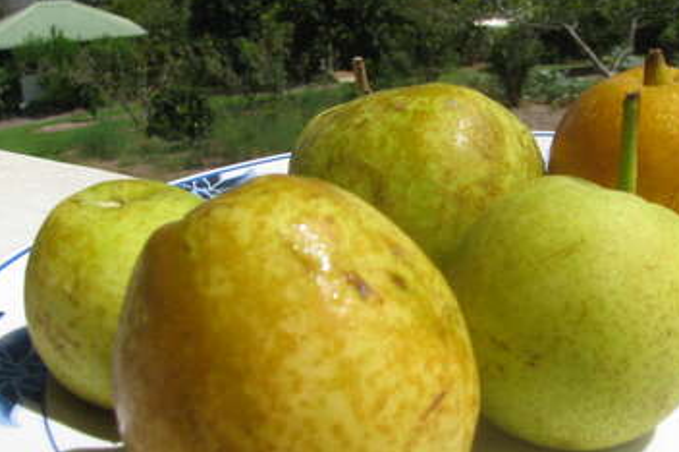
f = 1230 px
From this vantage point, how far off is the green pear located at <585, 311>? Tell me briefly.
Depth: 27.1 cm.
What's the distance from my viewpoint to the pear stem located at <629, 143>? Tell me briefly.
30.2 cm or so.
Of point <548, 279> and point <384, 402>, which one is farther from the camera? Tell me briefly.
It would be point <548, 279>.
